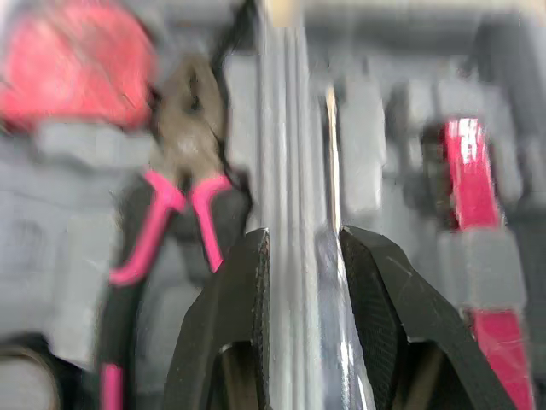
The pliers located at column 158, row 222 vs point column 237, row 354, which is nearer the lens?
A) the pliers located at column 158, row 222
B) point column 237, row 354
B
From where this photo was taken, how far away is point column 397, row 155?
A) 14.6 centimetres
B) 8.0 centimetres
A
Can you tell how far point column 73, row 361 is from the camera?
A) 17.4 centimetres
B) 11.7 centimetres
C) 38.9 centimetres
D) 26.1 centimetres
B
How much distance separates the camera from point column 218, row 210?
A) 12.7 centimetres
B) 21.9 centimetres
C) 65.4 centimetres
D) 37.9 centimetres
A
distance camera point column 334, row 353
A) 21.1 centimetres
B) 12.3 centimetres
B
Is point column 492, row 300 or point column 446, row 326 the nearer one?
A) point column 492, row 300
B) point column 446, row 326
B
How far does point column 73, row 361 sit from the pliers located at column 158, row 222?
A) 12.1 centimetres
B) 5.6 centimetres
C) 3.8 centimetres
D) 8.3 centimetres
B
